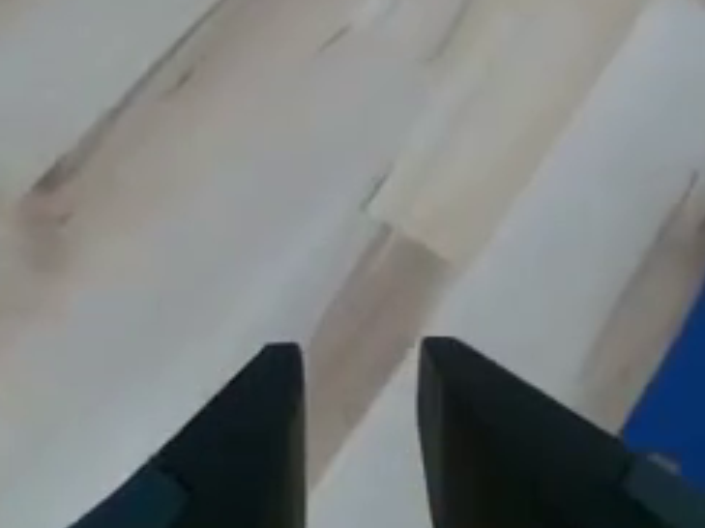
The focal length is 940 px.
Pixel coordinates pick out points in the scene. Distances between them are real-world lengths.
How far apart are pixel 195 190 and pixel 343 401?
86 mm

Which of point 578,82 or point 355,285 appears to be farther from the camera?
point 578,82

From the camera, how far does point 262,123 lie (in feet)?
1.057

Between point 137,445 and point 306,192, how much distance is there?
98 millimetres

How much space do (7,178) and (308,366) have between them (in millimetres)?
120

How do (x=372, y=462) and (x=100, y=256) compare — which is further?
(x=100, y=256)

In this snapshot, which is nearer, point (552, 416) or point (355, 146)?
point (552, 416)

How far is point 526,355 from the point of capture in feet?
0.953

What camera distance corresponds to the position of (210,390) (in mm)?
278

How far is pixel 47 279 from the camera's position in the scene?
289 millimetres

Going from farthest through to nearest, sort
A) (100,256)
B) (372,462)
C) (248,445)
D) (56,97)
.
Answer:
(56,97) → (100,256) → (372,462) → (248,445)

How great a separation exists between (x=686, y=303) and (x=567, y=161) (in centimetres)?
6.0

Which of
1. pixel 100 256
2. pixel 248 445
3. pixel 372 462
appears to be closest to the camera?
pixel 248 445

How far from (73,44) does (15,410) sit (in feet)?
0.449

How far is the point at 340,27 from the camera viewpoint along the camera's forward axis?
34.3cm

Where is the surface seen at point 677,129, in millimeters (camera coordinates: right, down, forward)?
(111, -47, 333)

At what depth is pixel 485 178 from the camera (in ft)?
1.043

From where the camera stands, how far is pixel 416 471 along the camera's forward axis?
272mm

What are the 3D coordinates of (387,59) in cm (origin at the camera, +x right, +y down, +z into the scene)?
(1.2, -7.4, 33.8)

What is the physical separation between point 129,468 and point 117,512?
209 mm

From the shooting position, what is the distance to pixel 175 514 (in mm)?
65

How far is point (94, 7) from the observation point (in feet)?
1.114

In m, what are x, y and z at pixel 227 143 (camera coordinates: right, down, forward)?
(-0.043, -0.041, 0.317)
